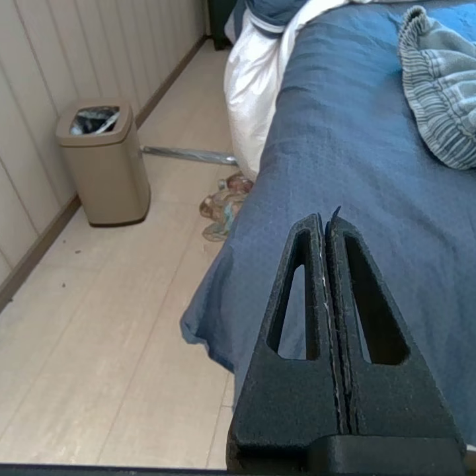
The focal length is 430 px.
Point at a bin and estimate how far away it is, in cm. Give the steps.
Pixel: (101, 151)
Edge pixels: (89, 100), (117, 225)
Size in the image = sqrt((117 - 89)**2 + (225 - 100)**2) = 128 px
True size ~ 38.2 cm
Depth = focal length * true size / size in the image = 430 * 38.2 / 128 = 128.3 cm
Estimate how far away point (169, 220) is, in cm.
138.1
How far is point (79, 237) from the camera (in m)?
1.315
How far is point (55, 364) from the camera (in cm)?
104.8
